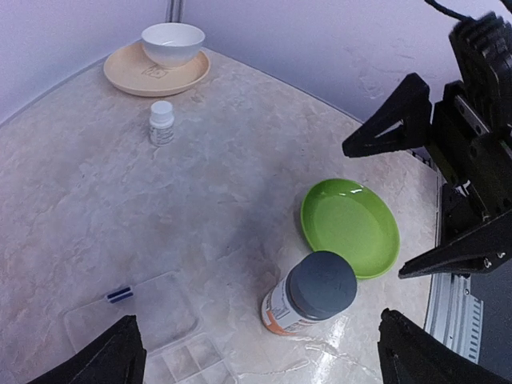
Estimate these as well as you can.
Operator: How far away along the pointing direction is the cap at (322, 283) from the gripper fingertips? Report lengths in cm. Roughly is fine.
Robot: 9 cm
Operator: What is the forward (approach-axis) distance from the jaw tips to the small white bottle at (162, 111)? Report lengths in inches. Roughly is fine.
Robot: 11 in
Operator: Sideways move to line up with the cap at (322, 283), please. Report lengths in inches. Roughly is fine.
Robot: 2 in right
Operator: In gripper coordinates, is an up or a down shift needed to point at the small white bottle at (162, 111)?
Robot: up
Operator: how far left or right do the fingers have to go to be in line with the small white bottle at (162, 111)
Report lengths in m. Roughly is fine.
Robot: 0.12 m left
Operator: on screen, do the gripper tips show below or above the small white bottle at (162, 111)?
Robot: below
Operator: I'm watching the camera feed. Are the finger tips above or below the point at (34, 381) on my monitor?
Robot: above
